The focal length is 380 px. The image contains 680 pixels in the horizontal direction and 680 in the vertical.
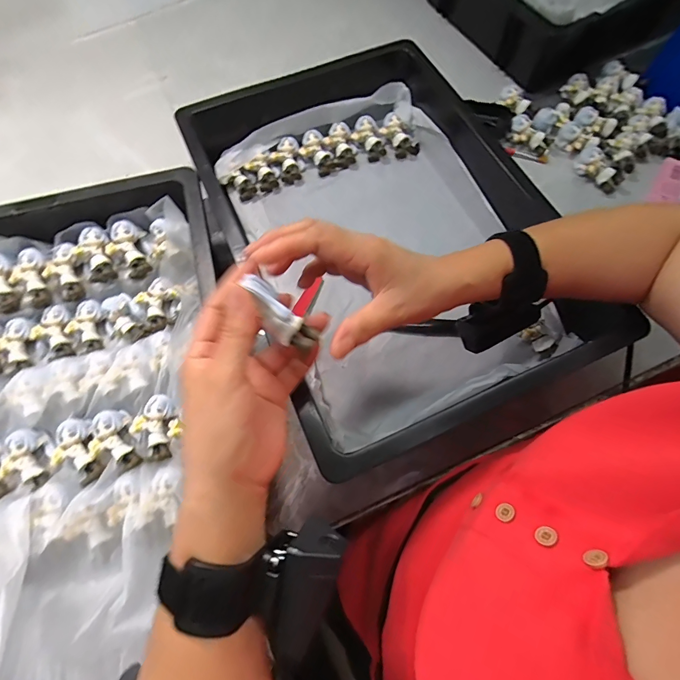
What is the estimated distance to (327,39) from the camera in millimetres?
594

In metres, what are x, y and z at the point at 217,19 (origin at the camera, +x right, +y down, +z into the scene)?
(-0.203, -0.530, 0.622)

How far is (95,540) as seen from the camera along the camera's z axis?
32.2 centimetres

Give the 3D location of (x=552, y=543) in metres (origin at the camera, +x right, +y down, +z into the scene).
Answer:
(0.119, 0.114, 0.211)

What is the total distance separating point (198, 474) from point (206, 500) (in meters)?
0.014

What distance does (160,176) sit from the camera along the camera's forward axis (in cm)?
39.7

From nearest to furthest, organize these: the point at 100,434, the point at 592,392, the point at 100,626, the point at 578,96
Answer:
1. the point at 100,626
2. the point at 100,434
3. the point at 592,392
4. the point at 578,96

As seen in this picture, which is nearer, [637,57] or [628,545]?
[628,545]

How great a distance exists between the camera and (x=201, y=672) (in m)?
0.188

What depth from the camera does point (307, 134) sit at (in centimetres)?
50.0

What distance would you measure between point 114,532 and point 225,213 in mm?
309

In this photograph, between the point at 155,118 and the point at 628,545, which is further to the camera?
the point at 155,118

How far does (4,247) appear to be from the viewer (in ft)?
1.292

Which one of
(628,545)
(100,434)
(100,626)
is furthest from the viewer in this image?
(100,434)

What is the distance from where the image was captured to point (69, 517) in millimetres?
321

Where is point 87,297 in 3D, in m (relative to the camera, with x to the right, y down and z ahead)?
(-0.274, -0.046, 0.409)

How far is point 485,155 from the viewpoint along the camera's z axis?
413mm

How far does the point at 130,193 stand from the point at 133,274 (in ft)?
0.281

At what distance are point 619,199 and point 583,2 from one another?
266mm

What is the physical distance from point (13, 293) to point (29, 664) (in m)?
0.333

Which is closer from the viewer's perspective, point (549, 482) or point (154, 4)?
point (549, 482)

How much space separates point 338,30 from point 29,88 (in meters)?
0.482

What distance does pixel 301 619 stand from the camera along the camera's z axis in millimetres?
211
